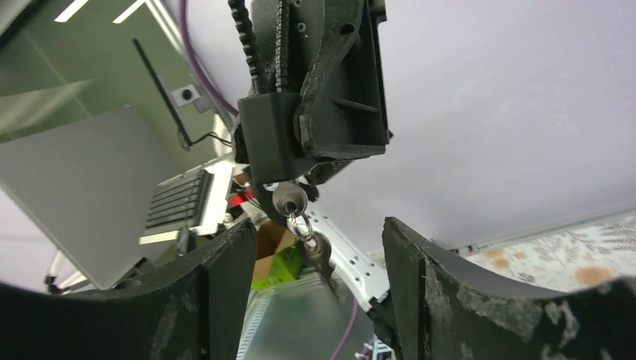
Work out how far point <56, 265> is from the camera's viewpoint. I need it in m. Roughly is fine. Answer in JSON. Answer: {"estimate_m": 2.46}
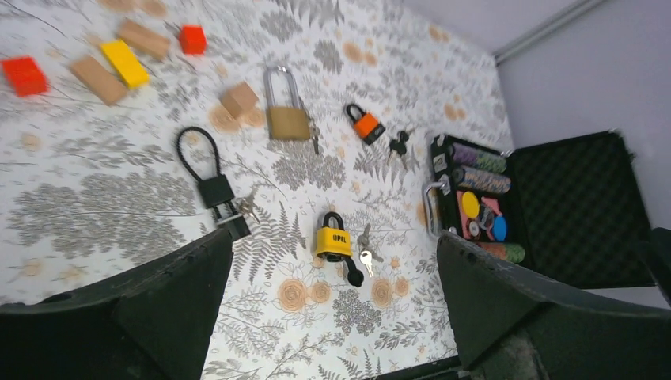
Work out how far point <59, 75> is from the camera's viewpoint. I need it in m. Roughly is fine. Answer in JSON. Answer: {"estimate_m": 0.34}
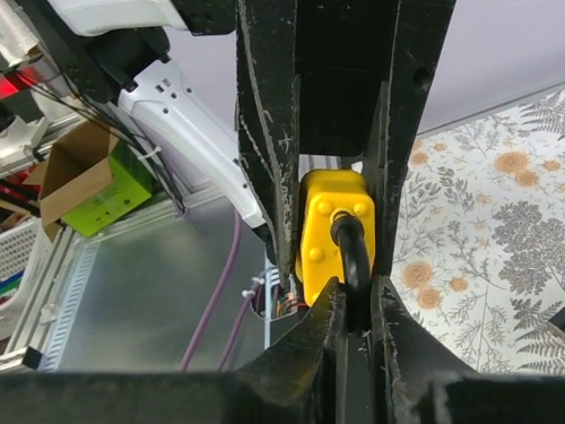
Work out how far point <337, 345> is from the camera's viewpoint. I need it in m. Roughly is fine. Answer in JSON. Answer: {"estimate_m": 0.09}
